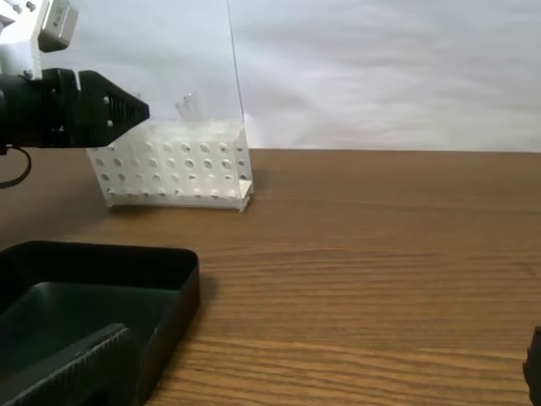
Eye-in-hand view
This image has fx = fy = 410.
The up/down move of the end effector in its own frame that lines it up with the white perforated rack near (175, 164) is 84 millimetres down.
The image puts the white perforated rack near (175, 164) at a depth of 464 millimetres.
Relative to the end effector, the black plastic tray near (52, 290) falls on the left.
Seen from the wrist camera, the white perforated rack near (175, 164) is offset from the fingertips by 186 millimetres to the left.
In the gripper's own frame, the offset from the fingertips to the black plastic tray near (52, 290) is 260 millimetres to the left, 153 millimetres down and 218 millimetres forward.
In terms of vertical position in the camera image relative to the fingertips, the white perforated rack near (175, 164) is further up.
